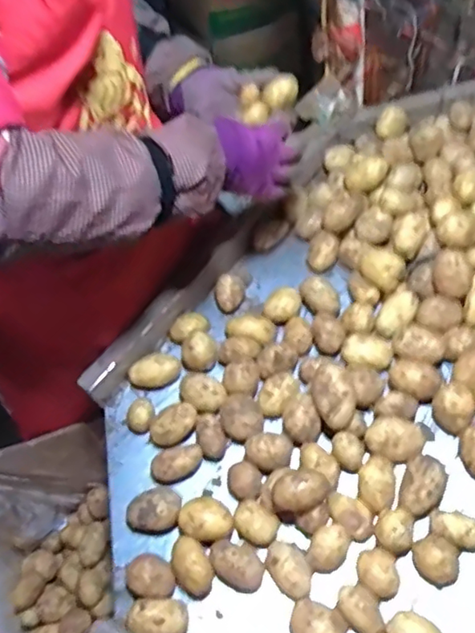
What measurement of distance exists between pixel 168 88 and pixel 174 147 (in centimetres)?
22.0

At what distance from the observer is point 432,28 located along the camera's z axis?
1301 mm

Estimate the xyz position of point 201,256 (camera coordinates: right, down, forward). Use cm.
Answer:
(-4.9, -8.3, 76.8)

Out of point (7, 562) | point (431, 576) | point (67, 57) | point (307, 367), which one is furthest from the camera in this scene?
point (7, 562)

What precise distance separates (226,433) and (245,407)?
36 millimetres

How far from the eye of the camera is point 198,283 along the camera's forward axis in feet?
2.468

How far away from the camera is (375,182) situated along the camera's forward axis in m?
0.780

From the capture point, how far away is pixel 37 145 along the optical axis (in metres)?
0.446

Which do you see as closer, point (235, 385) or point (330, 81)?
point (235, 385)

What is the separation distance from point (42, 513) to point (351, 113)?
78.4 centimetres

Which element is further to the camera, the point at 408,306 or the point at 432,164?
the point at 432,164

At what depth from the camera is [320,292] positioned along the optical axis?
2.354ft

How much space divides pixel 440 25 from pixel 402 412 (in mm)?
1078

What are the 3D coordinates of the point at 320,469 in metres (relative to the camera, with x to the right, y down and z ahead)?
(0.087, 0.160, 0.596)

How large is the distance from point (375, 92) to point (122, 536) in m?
1.213

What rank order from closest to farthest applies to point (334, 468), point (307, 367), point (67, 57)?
point (67, 57) < point (334, 468) < point (307, 367)

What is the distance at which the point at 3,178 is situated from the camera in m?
0.423

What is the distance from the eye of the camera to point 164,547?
61.3 cm

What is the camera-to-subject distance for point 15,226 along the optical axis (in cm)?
43.3

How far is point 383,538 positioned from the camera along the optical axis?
1.825ft

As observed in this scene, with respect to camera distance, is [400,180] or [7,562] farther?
[7,562]

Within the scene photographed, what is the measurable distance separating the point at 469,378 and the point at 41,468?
1.926ft

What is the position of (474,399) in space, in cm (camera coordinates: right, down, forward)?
(25.3, 8.8, 60.7)
